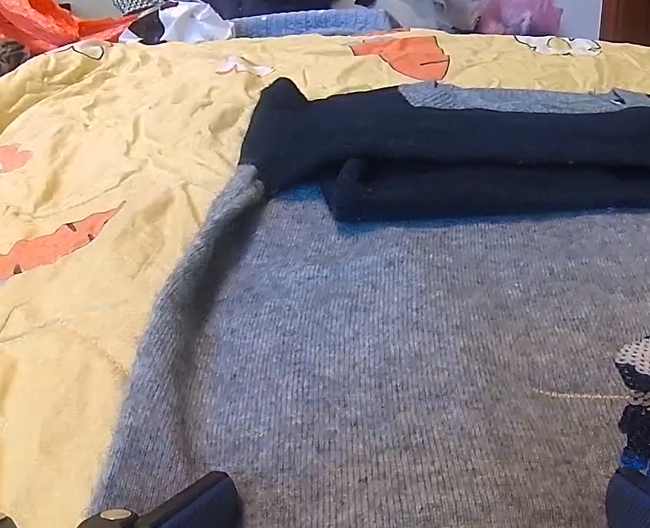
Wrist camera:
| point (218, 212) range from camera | 24.9 centimetres. |
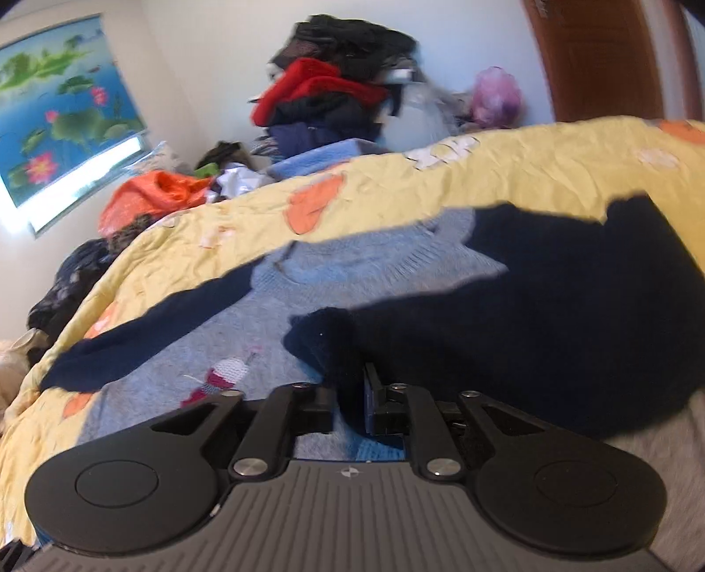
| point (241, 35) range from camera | 175.3 centimetres. |
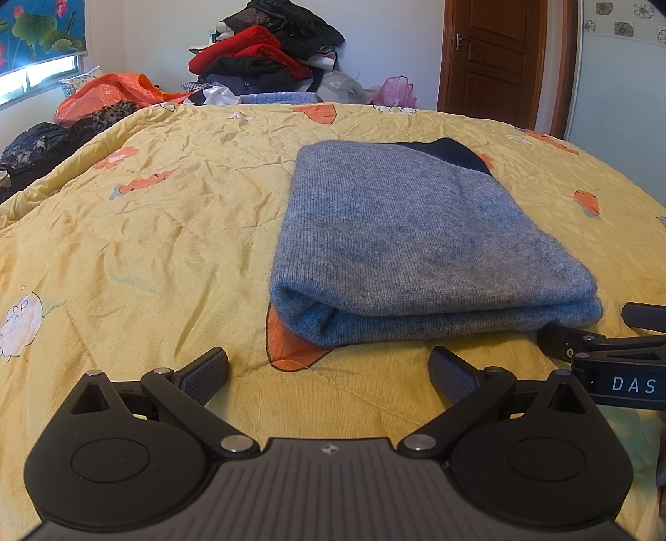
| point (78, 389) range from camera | 6.8 centimetres. |
